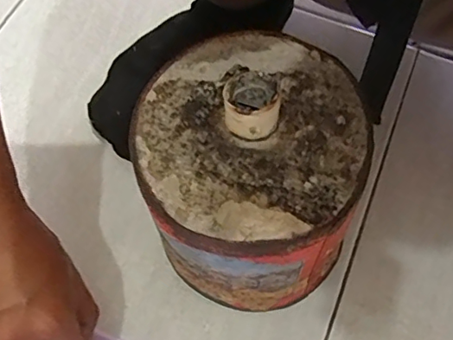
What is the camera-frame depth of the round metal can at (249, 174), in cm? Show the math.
Edges: (251, 31), (251, 312)
Actual span parallel to the image plane ~ 19.5 cm
Span in pixels = 312 - 31 = 281 px
Focal length ~ 520 px
Distance = focal length * actual span / span in pixels = 520 * 19.5 / 281 = 36.1 cm
